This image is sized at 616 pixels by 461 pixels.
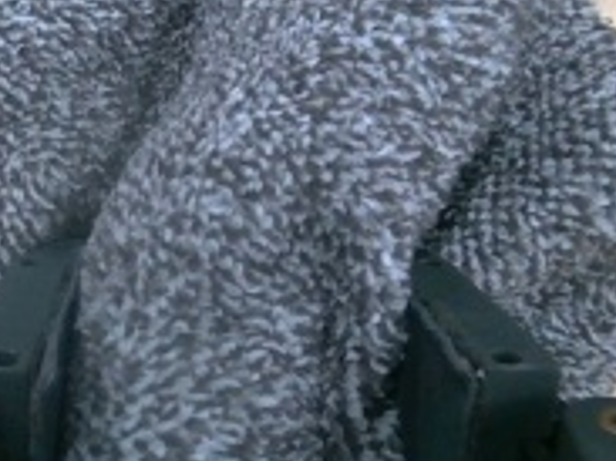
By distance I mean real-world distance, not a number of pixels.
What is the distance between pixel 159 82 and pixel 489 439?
0.227 ft

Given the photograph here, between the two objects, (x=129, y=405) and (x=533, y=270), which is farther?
(x=533, y=270)

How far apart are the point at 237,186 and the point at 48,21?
0.042 metres

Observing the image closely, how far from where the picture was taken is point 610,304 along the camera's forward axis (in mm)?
100

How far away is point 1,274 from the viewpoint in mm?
94

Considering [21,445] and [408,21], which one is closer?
[21,445]

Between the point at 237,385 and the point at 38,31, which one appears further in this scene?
the point at 38,31

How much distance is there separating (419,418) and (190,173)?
0.116ft

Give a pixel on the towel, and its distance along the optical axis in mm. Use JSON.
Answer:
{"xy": [318, 136], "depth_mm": 80}

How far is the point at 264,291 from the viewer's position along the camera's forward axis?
0.254ft

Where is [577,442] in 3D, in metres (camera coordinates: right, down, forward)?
(0.023, 0.018, 0.068)

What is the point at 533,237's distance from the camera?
0.094 meters

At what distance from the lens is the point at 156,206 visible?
79mm

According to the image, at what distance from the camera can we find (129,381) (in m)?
0.074

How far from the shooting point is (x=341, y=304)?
0.263ft

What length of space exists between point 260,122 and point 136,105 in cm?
3.6

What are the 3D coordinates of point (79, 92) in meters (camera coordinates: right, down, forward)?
(-0.033, -0.020, 0.101)

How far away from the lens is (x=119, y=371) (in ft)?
0.245
